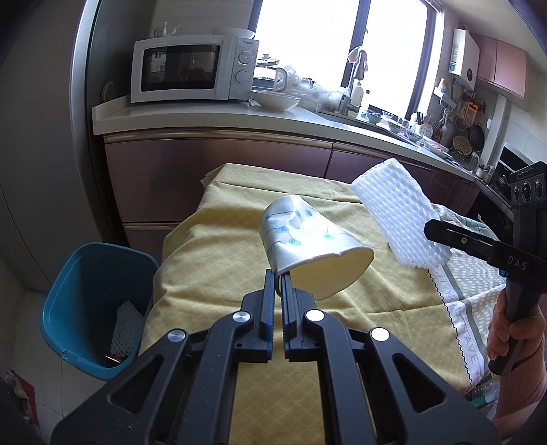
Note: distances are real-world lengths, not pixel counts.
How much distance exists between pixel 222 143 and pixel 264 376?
545 mm

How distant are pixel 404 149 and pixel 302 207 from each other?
79.2 cm

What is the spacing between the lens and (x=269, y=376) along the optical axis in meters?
0.137

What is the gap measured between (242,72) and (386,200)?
67.8cm

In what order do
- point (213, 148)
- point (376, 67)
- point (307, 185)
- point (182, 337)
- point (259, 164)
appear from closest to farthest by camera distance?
point (182, 337) < point (307, 185) < point (213, 148) < point (259, 164) < point (376, 67)

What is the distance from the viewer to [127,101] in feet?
1.728

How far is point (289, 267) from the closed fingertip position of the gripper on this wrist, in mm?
17

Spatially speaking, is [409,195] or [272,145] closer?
[409,195]

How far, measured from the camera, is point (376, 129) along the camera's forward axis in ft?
3.651

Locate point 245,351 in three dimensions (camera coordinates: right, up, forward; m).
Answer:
(-0.011, -0.047, 0.066)

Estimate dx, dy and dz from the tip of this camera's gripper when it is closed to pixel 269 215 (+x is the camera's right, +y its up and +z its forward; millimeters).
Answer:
(-4, 40, 32)

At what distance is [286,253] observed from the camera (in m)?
0.126

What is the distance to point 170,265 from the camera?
0.208m

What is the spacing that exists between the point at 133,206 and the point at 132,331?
0.472 m

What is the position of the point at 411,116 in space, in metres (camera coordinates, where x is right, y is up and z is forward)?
(1.112, 0.861, 1.307)

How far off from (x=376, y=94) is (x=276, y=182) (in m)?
1.390

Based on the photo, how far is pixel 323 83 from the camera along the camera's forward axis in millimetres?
979

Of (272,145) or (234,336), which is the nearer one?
(234,336)

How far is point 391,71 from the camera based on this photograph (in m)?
1.097

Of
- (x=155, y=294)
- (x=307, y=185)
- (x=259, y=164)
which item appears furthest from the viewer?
(x=259, y=164)

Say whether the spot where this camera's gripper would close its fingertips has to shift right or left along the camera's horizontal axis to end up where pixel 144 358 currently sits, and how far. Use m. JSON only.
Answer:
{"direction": "left", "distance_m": 0.044}

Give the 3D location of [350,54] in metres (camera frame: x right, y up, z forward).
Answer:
(0.377, 0.840, 0.766)

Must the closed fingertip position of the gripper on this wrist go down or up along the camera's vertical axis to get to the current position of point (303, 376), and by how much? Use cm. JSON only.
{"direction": "down", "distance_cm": 9.5}

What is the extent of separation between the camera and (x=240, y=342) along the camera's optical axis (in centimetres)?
6.9

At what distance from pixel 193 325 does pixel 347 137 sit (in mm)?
666

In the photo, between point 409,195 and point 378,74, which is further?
point 378,74

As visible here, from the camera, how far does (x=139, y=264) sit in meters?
0.265
